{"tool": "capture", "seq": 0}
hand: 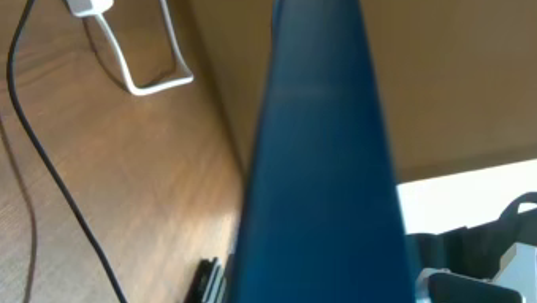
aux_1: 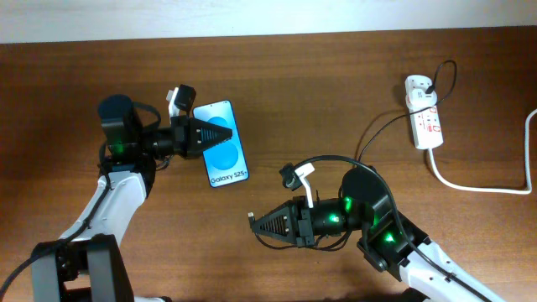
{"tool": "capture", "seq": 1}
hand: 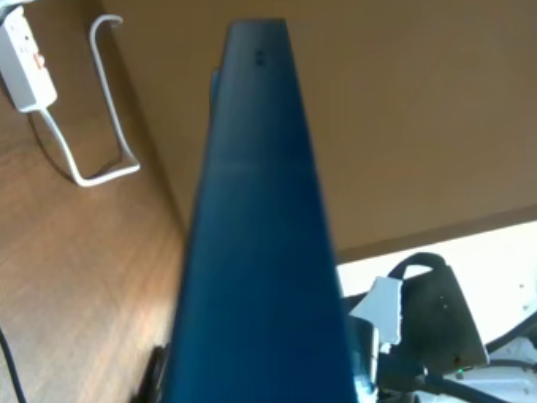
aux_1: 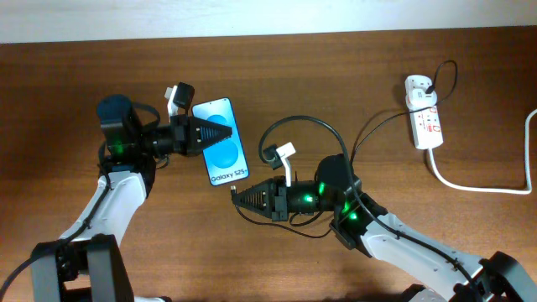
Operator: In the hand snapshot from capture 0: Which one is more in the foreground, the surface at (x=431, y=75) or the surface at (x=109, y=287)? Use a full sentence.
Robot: In the depth comparison of the surface at (x=431, y=75) and the surface at (x=109, y=287), the closer one is the surface at (x=109, y=287).
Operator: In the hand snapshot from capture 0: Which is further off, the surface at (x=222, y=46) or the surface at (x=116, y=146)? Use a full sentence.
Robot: As for the surface at (x=222, y=46) and the surface at (x=116, y=146), the farther away is the surface at (x=222, y=46).
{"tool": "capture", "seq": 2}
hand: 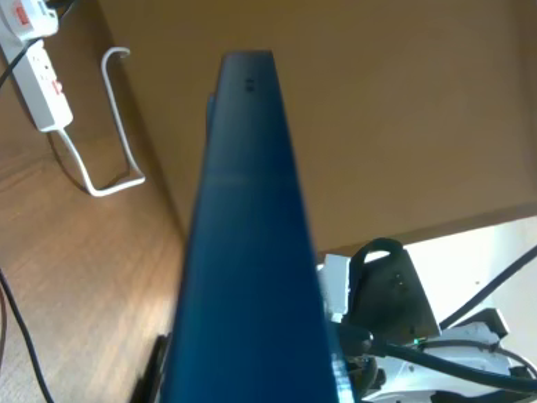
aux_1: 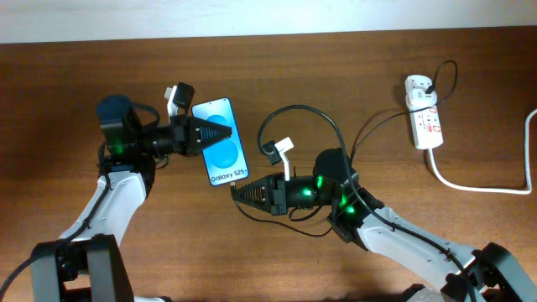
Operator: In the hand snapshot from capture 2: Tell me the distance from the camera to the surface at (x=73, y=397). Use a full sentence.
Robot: The estimated depth of the surface at (x=73, y=397) from the camera is 43.8 centimetres.
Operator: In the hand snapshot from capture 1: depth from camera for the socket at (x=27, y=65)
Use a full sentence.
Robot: The socket at (x=27, y=65) lies at roughly 52.2 centimetres from the camera.
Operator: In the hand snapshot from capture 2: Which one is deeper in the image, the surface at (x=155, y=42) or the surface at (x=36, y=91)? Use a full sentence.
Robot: Comparing the surface at (x=155, y=42) and the surface at (x=36, y=91), the more distant object is the surface at (x=155, y=42).
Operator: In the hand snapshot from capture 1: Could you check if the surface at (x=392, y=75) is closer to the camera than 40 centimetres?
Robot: no
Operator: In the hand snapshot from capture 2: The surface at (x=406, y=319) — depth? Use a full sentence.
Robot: The range from the camera to the surface at (x=406, y=319) is 27.3 centimetres.
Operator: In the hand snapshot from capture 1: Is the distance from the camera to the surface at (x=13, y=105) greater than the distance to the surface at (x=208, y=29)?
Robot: no
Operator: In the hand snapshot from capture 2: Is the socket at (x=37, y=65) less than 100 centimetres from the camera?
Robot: yes
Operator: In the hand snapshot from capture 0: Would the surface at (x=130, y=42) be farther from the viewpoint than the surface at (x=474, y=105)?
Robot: no
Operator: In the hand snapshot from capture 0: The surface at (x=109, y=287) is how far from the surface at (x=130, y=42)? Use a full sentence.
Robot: Between the surface at (x=130, y=42) and the surface at (x=109, y=287), the distance is 31.2 centimetres.
